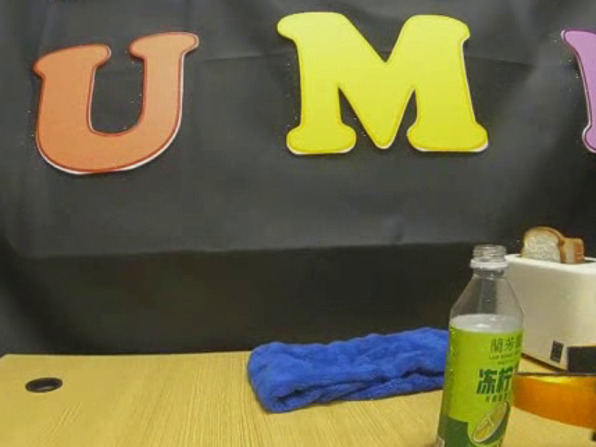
- What depth does the camera see the point at <118, 286> at? Measure in m. A rough figure will do.
- Around 0.61 m
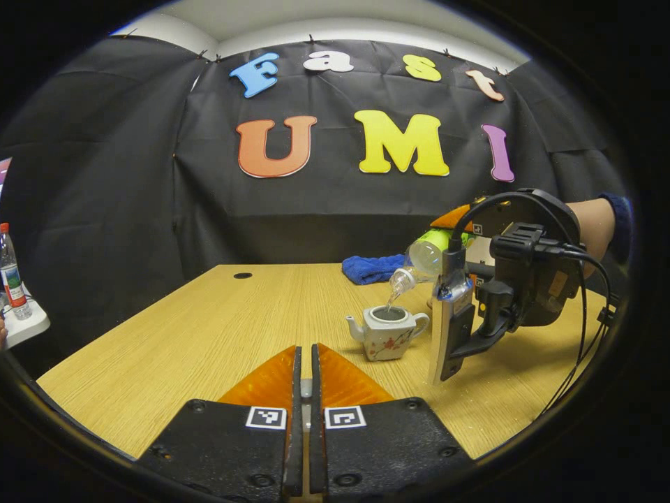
- What depth does the camera see the point at <218, 373> at? Measure in m. A rough figure will do.
- Around 0.18 m
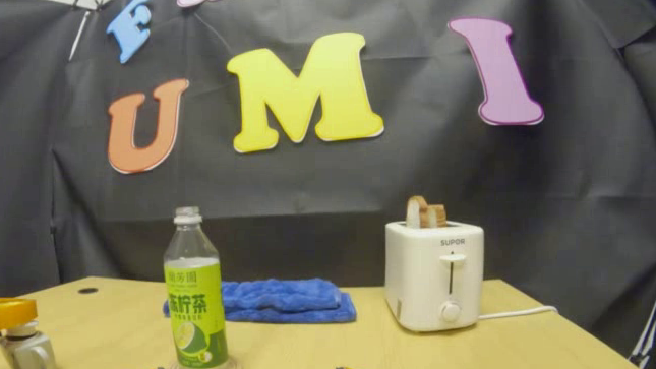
- What depth does the camera see the point at <531, 252> at? Measure in m. A rough figure will do.
- Around 0.64 m
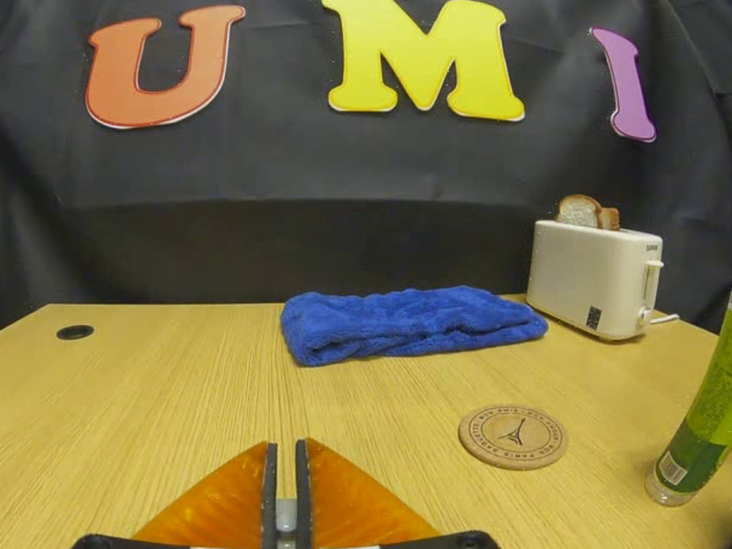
- What depth does the camera see the point at <362, 189> at? Measure in m. A rough figure will do.
- Around 0.53 m
